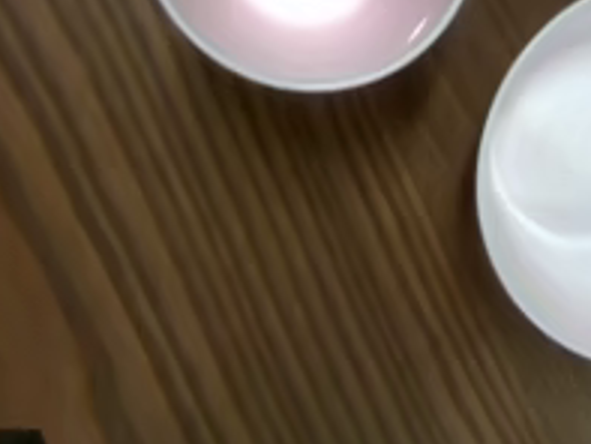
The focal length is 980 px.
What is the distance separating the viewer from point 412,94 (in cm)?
31.0

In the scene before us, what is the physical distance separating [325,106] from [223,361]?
8.8 centimetres

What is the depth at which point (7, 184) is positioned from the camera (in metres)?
0.316

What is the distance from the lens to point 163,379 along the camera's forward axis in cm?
33.0

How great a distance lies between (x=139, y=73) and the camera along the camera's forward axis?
30.8 cm

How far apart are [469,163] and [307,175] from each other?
2.05 inches

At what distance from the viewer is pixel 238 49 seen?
0.913 ft

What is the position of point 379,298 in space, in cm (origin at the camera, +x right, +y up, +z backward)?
(2.8, -2.5, -32.5)

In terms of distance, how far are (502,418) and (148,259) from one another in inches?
5.06

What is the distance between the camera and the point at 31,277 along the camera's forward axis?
0.322 metres

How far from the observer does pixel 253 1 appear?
0.301 metres

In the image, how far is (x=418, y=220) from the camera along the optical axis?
12.57 inches

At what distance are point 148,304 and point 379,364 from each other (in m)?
0.075

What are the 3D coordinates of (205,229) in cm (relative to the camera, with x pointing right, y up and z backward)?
(-2.6, -0.2, -31.9)

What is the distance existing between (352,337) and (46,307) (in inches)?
3.67

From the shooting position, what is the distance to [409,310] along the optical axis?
32.6cm

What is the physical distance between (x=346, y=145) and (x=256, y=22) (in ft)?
0.155

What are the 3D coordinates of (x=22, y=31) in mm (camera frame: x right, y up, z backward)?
(-77, 56, -305)
